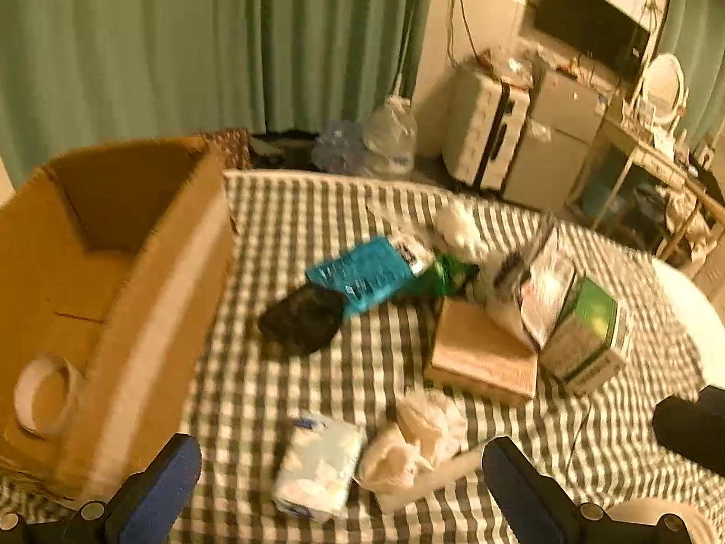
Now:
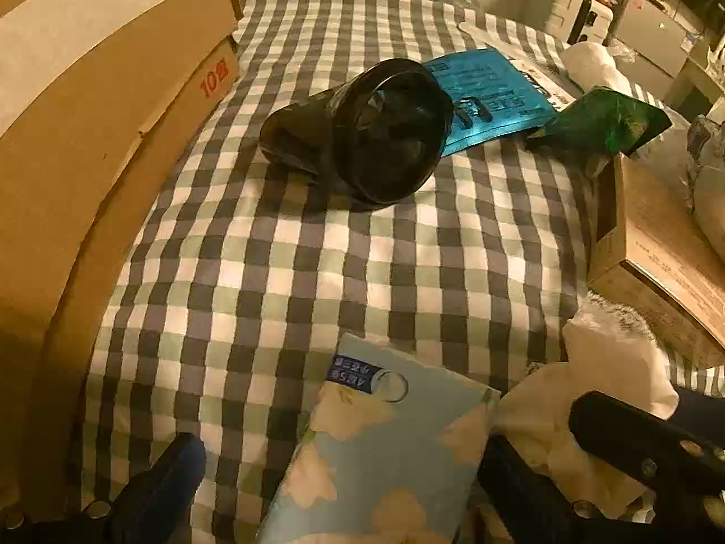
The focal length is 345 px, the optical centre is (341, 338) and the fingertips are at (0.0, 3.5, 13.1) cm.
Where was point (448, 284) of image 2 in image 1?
[345, 387]
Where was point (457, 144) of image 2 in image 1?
[353, 311]
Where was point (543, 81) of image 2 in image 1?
[414, 248]
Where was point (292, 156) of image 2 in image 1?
[271, 331]
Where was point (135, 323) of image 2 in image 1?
[204, 410]
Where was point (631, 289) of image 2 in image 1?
[440, 375]
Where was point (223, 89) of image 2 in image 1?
[227, 277]
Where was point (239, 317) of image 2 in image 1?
[255, 407]
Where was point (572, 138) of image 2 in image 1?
[422, 291]
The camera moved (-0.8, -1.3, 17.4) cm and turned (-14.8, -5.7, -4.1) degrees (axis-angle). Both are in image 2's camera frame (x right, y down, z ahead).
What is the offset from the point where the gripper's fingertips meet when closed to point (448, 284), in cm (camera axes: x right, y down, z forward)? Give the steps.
Same point in image 1: (345, 387)
Lens distortion: small
Without the rotation = (345, 387) rotated by (14.8, 5.7, 4.1) degrees = (379, 299)
Shift in x = 379 - 448 = -69 px
Pixels from centre = 379 - 341 = 38 px
Depth = (focal length · move right - pixels from centre · move ahead) / shift = (345 · (-0.8) - 38 · 17.4) / (-69) = (-276 - 661.2) / (-69) = -937.2 / (-69) = 13.6 cm
Right of the camera ≈ 4.4 cm
Down from the camera ≈ -2.2 cm
From the fingertips = (right, down, depth) - fingertips = (4.4, -2.2, 13.6) - (0.0, 3.5, 13.1) = (4.4, -5.7, 0.5) cm
Between the fingers? no
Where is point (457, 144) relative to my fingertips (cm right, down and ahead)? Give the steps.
Same point in image 1: (353, 311)
Lens distortion: too large to triangulate
Depth by eye ≈ 13.9 cm
Right of the camera ≈ 5.6 cm
Down from the camera ≈ -9.2 cm
From the fingertips = (right, down, depth) - fingertips = (5.6, -9.2, 13.9) - (0.0, 3.5, 13.1) = (5.6, -12.7, 0.8) cm
Between the fingers? no
